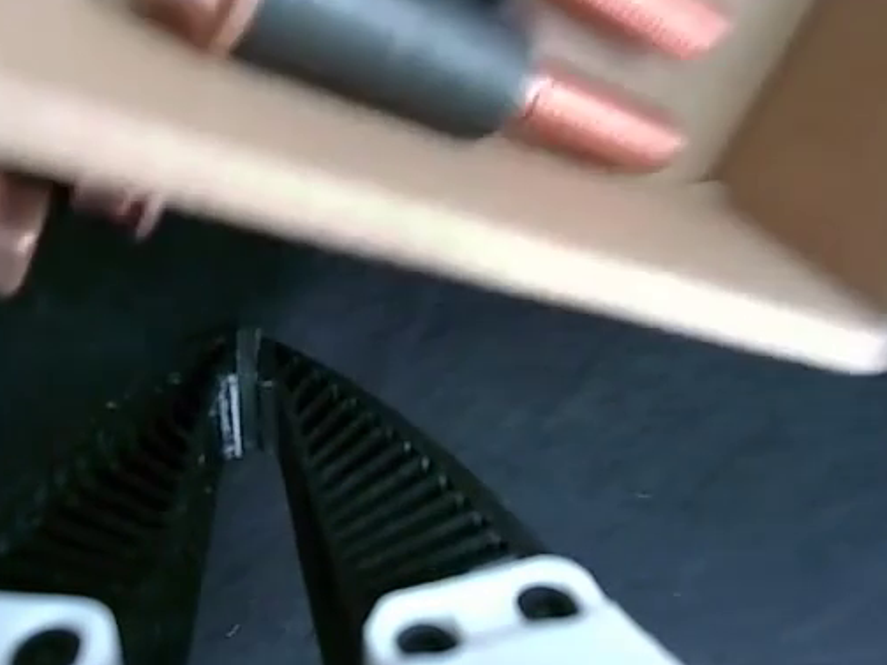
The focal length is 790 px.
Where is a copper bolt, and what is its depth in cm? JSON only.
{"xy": [572, 115], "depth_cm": 12.9}
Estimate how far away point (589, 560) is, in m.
0.167
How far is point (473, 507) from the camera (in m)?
0.090
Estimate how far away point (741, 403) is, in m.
0.157
